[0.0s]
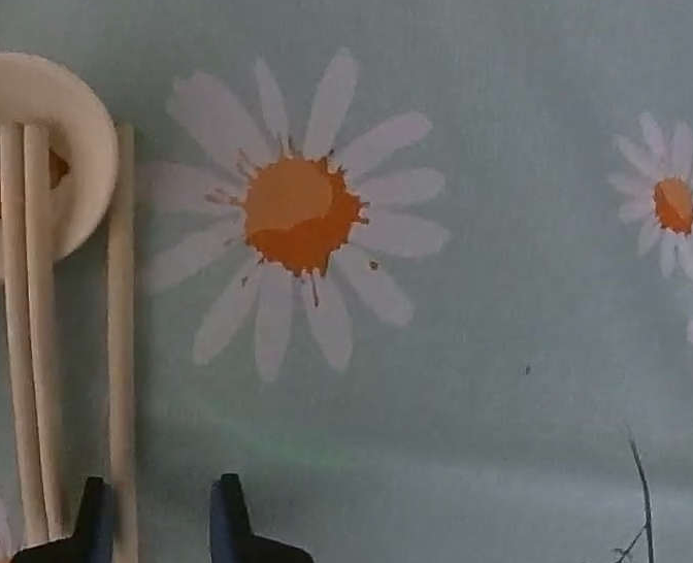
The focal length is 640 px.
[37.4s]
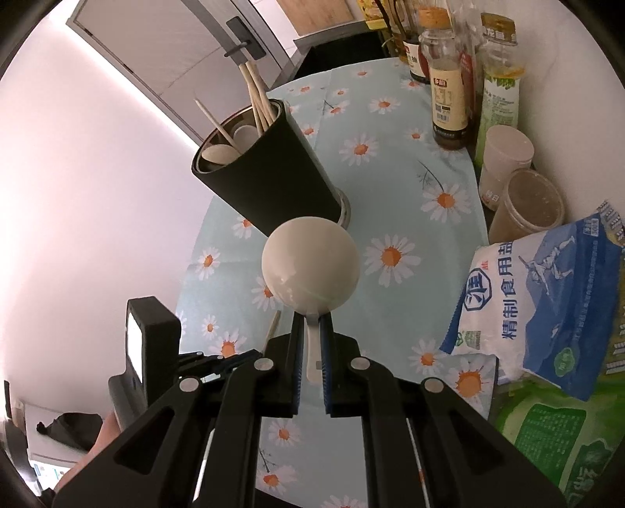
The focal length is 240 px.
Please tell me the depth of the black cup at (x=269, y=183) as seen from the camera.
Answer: 19.8 cm
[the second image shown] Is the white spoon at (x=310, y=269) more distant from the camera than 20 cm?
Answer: no
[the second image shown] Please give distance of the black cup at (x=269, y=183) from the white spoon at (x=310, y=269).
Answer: 13.0 cm
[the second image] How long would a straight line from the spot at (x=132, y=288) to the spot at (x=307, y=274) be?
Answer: 155.4 cm
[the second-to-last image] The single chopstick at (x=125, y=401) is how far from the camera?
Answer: 12.1 cm
